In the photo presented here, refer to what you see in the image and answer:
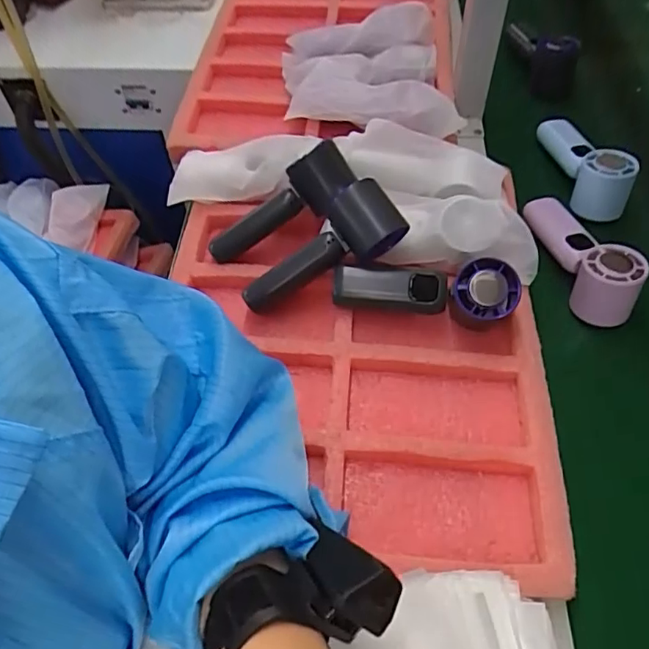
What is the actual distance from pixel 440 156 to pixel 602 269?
18.0cm

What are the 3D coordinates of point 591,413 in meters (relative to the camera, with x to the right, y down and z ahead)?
(0.276, 0.092, 0.581)

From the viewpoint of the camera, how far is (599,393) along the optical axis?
58.3 cm

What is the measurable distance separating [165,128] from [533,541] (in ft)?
2.198

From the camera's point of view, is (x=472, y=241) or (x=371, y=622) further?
(x=472, y=241)

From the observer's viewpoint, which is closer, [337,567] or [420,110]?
[337,567]

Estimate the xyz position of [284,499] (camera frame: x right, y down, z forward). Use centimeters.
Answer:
(-2.2, 9.8, 31.5)

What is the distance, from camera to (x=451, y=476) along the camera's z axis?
16.66 inches

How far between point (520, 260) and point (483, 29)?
22.6 cm

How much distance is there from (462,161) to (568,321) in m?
0.181

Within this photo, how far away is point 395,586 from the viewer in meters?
0.272

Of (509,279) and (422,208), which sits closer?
(509,279)

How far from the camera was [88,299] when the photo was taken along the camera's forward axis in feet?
0.929

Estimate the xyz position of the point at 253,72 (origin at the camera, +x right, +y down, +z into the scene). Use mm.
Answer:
(-84, -299, 666)

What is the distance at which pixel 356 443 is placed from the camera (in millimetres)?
425

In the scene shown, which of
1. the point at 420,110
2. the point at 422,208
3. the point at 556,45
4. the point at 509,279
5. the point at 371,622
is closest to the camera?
the point at 371,622

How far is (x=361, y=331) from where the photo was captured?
47.9 cm

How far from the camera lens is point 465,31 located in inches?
23.20

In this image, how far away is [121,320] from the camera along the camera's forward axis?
0.290 meters

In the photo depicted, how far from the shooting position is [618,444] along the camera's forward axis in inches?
24.20

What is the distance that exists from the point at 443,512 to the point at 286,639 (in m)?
0.187

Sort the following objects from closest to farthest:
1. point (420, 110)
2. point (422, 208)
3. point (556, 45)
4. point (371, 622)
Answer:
1. point (371, 622)
2. point (422, 208)
3. point (420, 110)
4. point (556, 45)

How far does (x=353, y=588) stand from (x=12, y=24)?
2.578 ft
